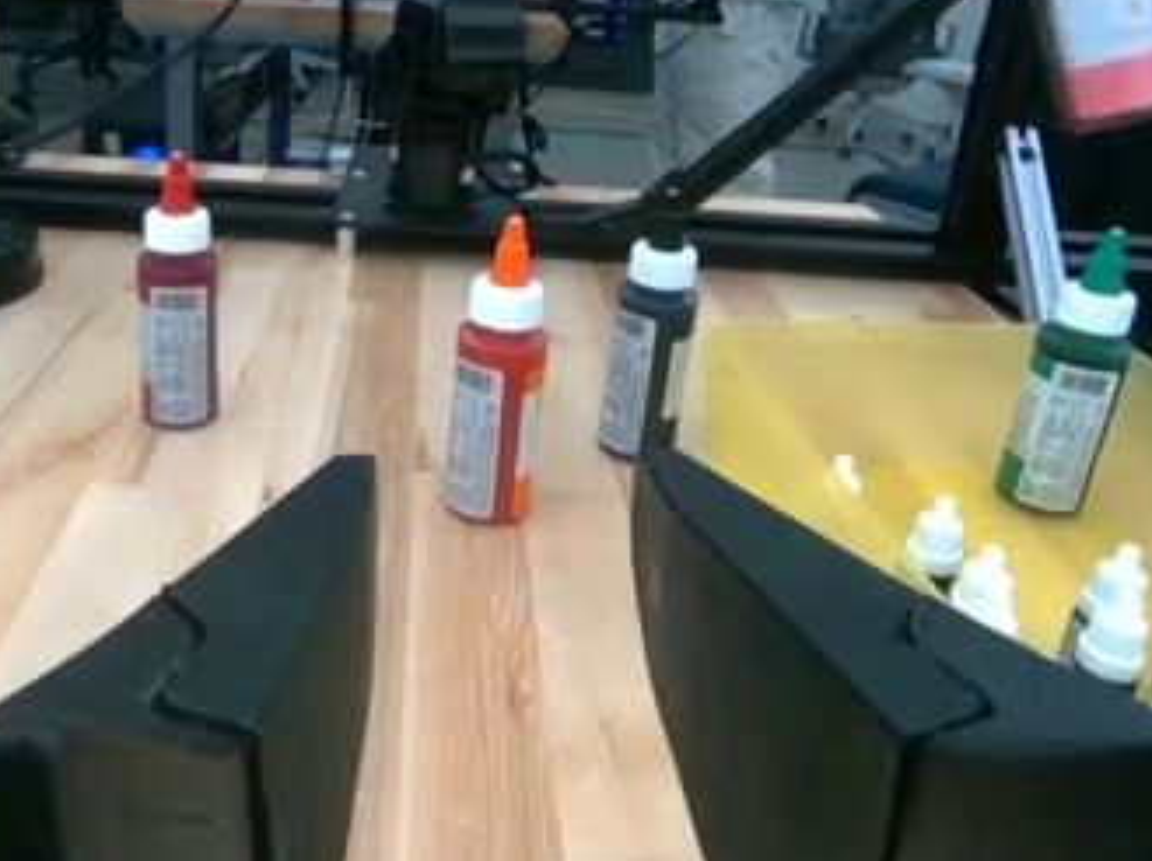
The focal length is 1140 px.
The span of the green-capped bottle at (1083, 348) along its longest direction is 12.1 centimeters.
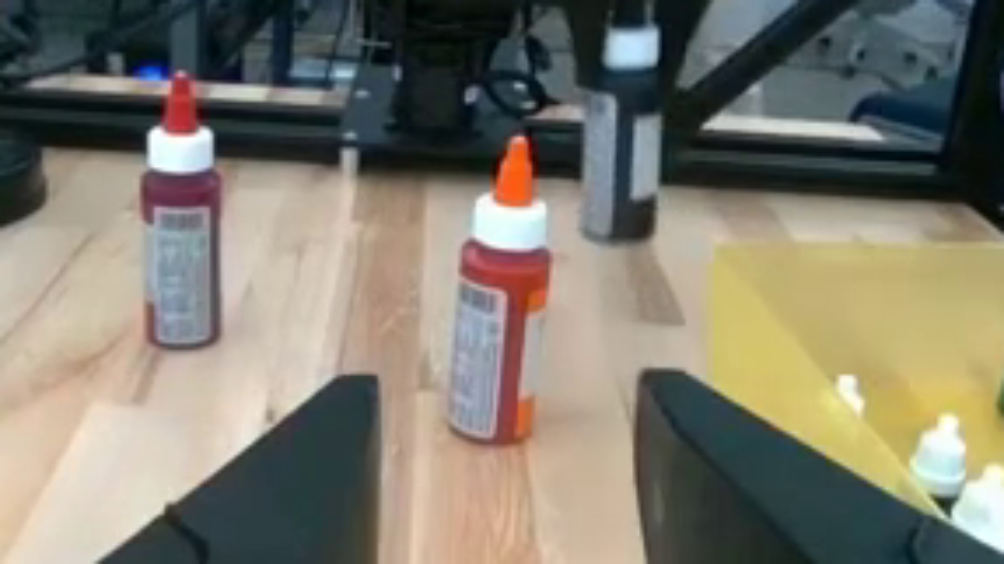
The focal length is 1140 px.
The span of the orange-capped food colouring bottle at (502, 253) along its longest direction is 12.0 centimeters.
